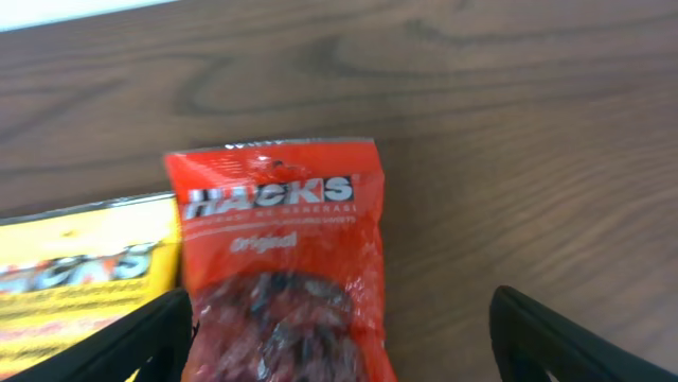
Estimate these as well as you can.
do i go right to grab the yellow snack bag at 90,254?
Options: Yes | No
No

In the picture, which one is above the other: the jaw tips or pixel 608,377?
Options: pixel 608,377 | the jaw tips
the jaw tips

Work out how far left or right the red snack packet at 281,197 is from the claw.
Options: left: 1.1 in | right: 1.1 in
left: 1.1 in

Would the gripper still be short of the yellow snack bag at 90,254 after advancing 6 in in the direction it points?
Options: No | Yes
No

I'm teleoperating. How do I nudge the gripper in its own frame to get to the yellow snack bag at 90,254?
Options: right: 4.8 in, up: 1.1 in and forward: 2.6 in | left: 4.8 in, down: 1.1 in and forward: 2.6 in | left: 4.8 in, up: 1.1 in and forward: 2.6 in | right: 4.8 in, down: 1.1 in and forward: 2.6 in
left: 4.8 in, down: 1.1 in and forward: 2.6 in

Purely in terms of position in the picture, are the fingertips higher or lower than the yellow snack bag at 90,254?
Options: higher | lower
lower

